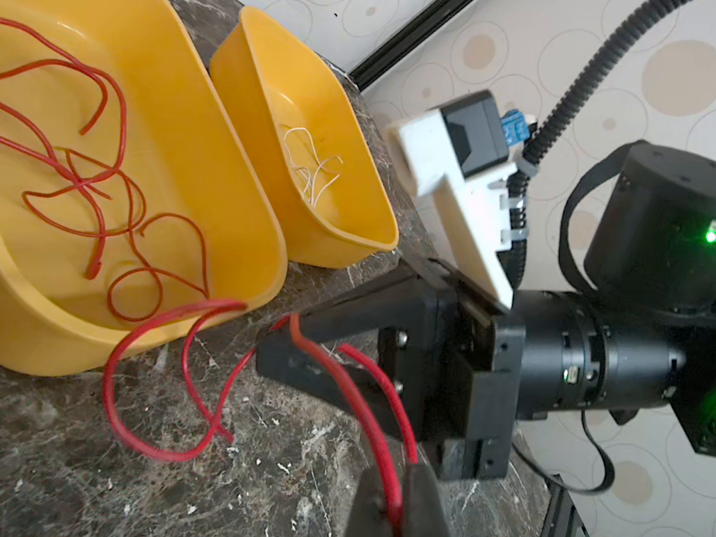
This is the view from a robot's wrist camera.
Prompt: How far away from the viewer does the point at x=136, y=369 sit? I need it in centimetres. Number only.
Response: 26.8

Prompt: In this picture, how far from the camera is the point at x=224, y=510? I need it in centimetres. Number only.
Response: 27.5

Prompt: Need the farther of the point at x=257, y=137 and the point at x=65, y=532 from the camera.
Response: point at x=257, y=137

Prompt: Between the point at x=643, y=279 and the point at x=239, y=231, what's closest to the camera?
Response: point at x=643, y=279

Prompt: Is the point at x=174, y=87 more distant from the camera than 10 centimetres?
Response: Yes.

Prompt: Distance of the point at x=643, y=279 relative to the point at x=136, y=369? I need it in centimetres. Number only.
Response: 25.8

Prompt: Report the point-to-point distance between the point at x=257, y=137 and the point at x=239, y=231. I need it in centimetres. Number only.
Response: 9.9

